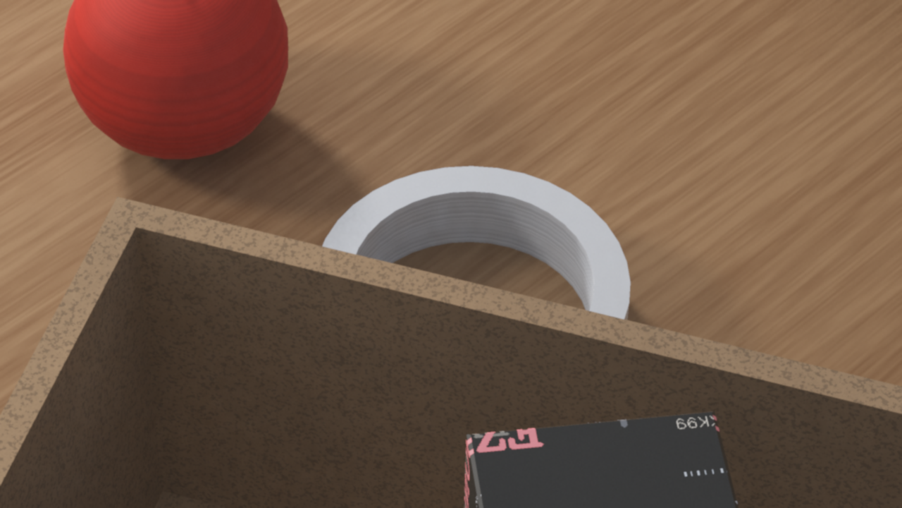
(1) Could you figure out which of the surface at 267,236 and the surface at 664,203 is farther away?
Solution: surface at 664,203
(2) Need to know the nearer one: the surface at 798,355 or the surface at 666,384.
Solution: surface at 666,384
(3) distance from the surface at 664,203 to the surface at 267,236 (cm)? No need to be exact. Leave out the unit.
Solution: 21
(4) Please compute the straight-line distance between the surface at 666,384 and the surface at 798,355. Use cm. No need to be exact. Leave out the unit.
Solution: 16
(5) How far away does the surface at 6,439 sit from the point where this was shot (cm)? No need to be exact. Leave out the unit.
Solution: 70
